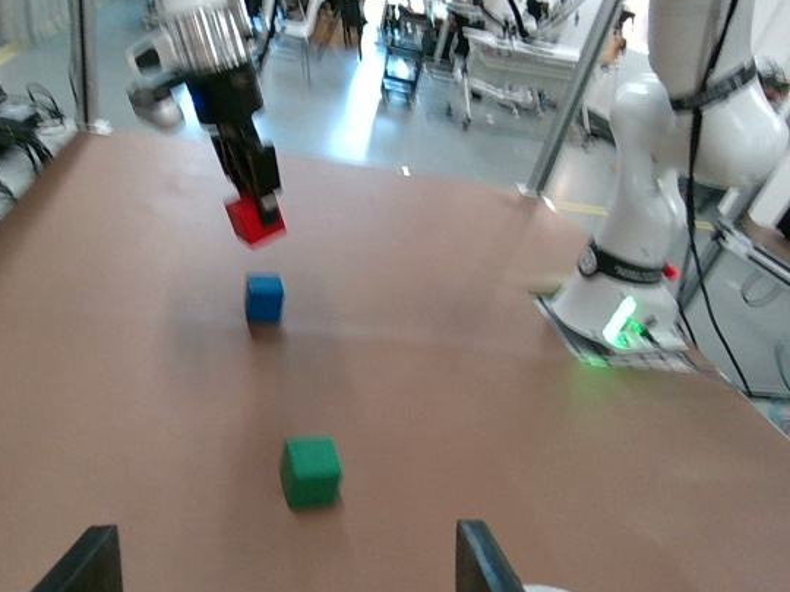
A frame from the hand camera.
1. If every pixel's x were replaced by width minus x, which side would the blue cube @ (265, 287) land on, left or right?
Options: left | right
right
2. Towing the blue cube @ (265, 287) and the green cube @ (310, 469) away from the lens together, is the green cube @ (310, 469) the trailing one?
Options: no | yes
yes
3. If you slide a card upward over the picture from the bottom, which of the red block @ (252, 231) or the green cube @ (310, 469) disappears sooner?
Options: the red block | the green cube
the green cube
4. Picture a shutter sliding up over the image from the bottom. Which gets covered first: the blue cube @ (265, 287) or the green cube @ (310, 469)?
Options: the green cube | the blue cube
the green cube
